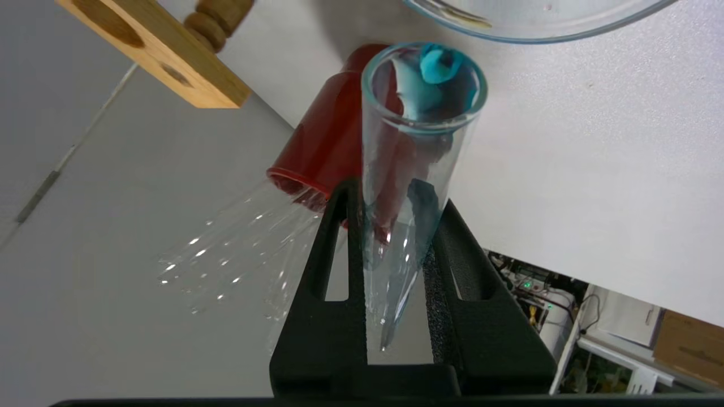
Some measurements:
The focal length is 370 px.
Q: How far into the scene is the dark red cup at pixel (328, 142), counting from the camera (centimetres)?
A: 17.8 centimetres
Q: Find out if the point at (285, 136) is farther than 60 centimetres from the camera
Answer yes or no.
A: No
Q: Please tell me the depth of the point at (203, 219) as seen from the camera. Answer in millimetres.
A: 369 millimetres
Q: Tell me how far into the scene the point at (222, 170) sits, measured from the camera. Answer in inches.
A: 14.5 inches
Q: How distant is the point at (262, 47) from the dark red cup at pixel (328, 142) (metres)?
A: 0.138 metres
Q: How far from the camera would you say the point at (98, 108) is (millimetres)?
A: 285 millimetres
